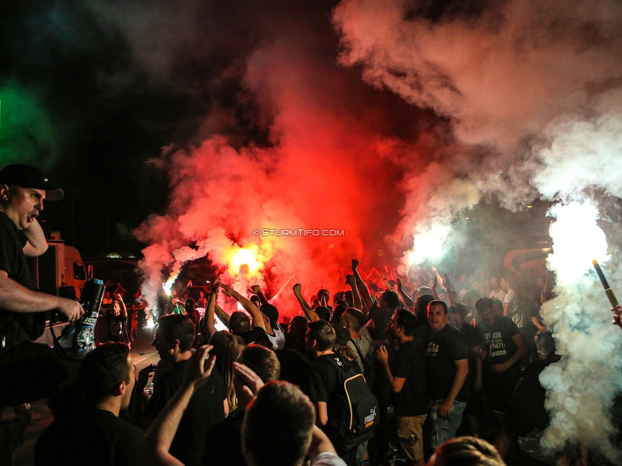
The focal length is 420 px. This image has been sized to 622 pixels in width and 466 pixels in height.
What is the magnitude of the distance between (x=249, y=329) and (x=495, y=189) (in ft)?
40.7

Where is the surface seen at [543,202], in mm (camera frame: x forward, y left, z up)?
(15821, -8574, 1114)

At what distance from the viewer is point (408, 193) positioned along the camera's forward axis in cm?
1840

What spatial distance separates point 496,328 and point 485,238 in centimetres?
1346

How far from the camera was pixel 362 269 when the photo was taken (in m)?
21.5

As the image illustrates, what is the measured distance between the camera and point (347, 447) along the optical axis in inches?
136

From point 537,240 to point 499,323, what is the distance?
11981 millimetres

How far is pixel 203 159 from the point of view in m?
16.7

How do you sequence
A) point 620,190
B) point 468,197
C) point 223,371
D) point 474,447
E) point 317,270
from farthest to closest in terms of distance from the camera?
1. point 317,270
2. point 468,197
3. point 620,190
4. point 223,371
5. point 474,447

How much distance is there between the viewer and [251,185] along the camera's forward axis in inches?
677

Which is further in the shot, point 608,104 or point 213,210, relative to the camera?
point 213,210

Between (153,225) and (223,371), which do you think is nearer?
(223,371)

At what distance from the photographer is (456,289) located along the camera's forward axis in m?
14.6

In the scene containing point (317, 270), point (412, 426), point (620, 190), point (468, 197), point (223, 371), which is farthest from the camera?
point (317, 270)

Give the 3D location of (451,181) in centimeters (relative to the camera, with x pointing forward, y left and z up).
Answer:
(1608, -531, 195)

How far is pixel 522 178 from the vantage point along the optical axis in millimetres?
11418

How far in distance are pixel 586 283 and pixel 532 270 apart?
10264 millimetres

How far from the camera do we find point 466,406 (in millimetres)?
5073

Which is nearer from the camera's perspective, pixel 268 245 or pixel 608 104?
pixel 608 104

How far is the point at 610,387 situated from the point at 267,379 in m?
3.94

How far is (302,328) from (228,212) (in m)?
11.7

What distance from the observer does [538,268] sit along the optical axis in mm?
14039

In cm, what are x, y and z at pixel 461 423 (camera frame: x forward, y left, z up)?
(496, -174, -222)
